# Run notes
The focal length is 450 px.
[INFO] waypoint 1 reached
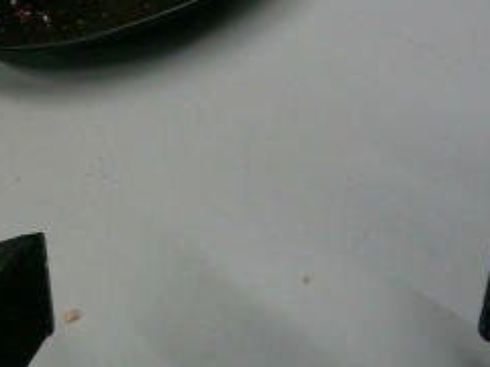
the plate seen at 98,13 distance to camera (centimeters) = 21
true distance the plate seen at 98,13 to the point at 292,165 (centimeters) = 13
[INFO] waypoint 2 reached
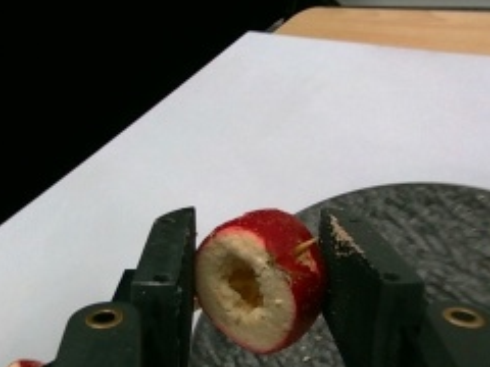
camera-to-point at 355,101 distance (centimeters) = 38
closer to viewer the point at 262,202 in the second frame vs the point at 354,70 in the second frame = point at 262,202 in the second frame
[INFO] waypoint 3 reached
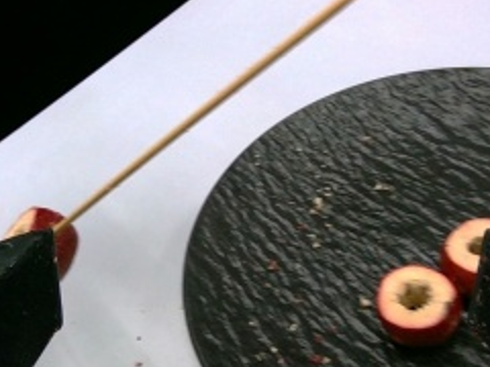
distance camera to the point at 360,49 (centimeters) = 33
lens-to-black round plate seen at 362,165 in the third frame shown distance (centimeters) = 23
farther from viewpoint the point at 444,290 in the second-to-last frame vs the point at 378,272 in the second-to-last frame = point at 444,290 in the second-to-last frame
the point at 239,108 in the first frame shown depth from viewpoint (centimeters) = 17
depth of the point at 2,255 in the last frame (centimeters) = 8
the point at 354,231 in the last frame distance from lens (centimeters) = 21
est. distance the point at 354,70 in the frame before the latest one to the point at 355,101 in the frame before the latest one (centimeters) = 5
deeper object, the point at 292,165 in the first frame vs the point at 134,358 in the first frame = point at 292,165 in the first frame
